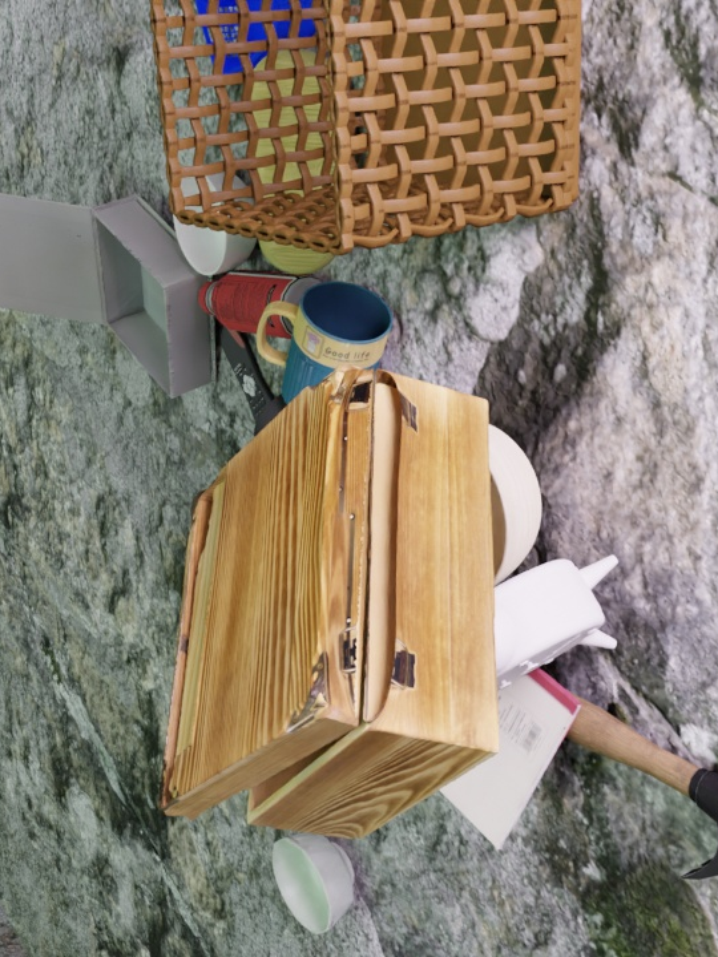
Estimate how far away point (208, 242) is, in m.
1.195
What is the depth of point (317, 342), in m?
1.060
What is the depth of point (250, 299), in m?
1.169
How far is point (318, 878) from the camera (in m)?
1.393
